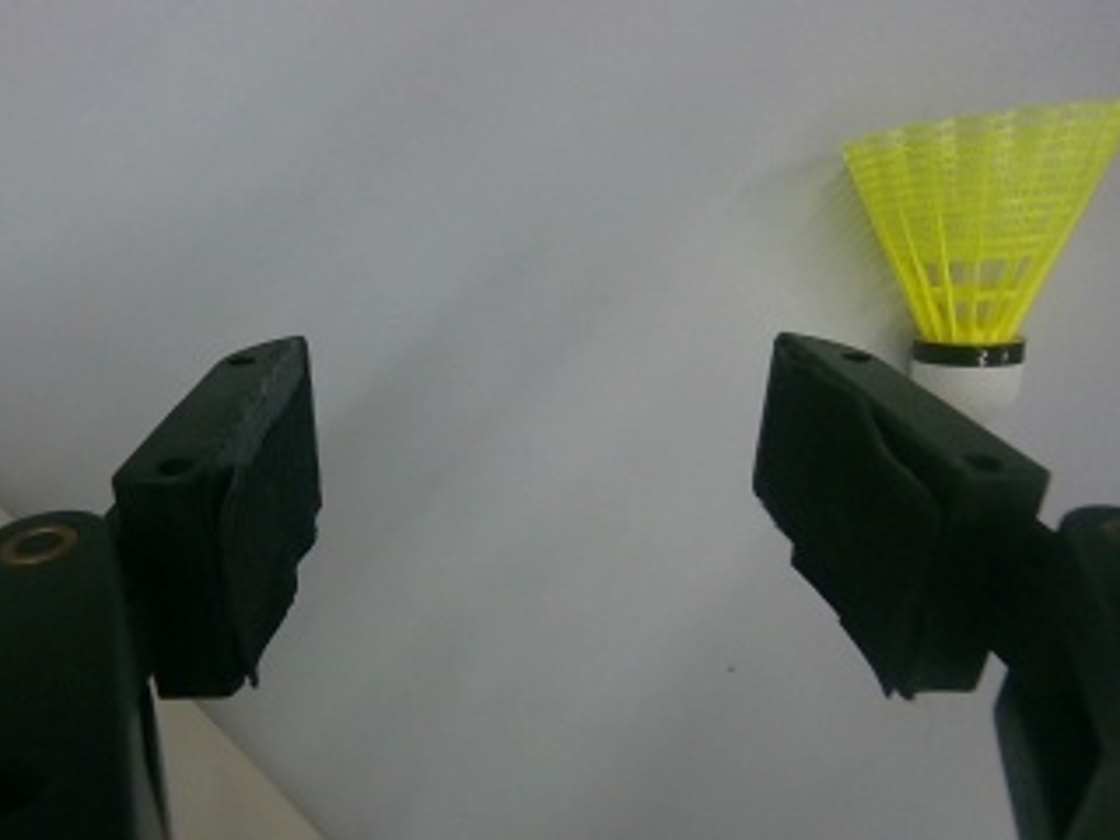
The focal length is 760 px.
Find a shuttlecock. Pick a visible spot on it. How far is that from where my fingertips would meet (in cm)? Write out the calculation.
Where the fingertips would meet: pixel (520, 387), depth ~ 10.8 cm
Shuttlecock: pixel (974, 183), depth ~ 18.1 cm
Forward = object depth - fingertip depth = 18.1 - 10.8 = 7.3 cm
Right of the fingertips ~ 11.3 cm
Down from the fingertips ~ -5.2 cm
Distance = sqrt(forward**2 + right**2 + down**2) = sqrt(7.3**2 + 11.3**2 + (-5.2)**2) = 14.4 cm
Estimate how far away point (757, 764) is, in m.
0.213
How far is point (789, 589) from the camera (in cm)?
21.8
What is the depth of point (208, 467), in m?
0.076
